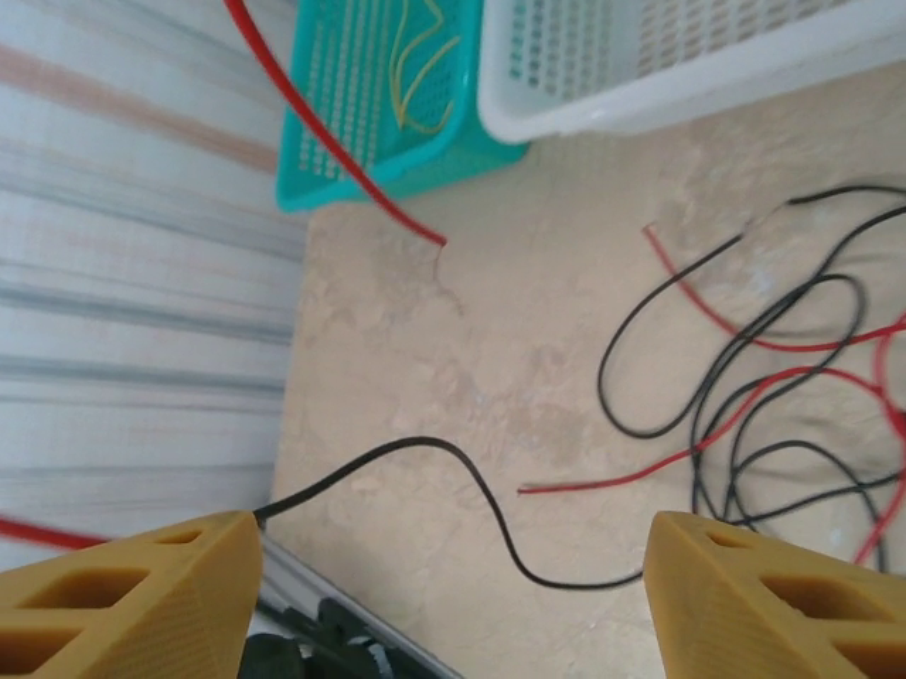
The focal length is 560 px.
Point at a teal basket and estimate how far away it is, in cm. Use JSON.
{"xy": [344, 38], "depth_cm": 57.2}
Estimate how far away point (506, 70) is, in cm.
33.5
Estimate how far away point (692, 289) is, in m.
0.333
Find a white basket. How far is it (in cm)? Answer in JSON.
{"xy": [627, 67], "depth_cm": 37.6}
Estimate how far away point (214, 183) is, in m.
0.691
